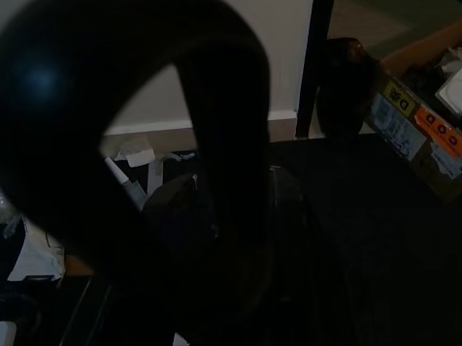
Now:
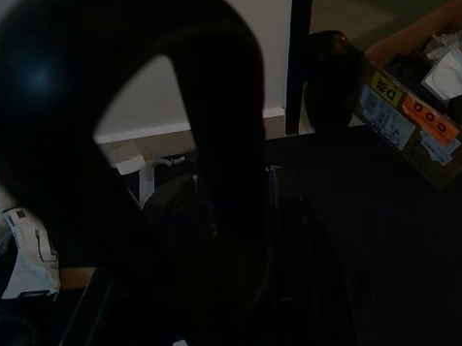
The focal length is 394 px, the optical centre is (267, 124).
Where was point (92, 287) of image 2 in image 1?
on the gripper
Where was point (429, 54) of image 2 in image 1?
[444, 67]
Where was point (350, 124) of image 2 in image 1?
[361, 131]
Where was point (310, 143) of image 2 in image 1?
[319, 148]
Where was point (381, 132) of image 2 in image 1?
[392, 141]
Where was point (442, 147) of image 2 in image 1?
[451, 161]
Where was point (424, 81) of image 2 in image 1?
[438, 94]
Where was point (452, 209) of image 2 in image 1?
[458, 223]
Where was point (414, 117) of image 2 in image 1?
[426, 129]
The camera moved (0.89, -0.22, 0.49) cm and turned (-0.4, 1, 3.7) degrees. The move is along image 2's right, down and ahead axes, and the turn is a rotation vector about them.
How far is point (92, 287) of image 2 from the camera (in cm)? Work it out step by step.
In image 1: it moves with the camera, so can't triangulate
Depth by eye ~ 7.1 cm
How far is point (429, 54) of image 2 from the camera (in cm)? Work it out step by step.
In image 1: (444, 67)
Lens distortion: small
Corrected for the turn = (444, 67) rotated by (0.4, -1, -3.7) degrees = (432, 54)
Disparity in x = 432 - 429 = 3 px, too small to triangulate
Depth by eye ~ 83.8 cm
